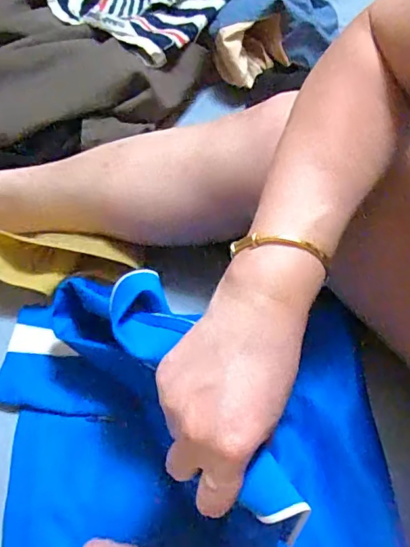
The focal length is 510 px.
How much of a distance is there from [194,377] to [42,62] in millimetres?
437

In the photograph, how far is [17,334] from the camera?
0.532m

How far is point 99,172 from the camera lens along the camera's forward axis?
1.670 feet

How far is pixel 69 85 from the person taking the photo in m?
0.578

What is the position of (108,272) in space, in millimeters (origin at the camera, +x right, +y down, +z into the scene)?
(-101, -3, 554)

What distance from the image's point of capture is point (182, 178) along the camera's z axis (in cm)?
48.6

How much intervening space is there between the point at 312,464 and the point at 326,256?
22.6 cm

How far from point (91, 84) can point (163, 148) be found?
6.50 inches

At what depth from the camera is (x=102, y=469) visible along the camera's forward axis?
1.584 ft

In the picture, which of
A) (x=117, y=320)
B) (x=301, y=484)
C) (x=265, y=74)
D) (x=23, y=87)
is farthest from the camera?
(x=265, y=74)

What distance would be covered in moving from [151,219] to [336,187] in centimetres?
22.5

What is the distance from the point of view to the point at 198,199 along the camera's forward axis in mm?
496

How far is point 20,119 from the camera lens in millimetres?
573

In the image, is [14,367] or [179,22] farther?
[179,22]

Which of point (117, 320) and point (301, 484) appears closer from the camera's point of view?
point (117, 320)

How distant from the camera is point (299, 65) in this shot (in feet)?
2.127

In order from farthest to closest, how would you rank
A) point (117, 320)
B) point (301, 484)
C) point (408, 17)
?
1. point (301, 484)
2. point (117, 320)
3. point (408, 17)

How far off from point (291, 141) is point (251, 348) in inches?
5.97

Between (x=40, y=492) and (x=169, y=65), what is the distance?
0.477 meters

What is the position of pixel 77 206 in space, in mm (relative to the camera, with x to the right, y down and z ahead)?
(-131, -70, 537)

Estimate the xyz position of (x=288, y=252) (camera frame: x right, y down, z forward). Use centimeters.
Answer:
(5.3, -1.4, 31.5)

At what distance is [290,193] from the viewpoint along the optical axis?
337mm

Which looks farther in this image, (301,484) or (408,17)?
(301,484)
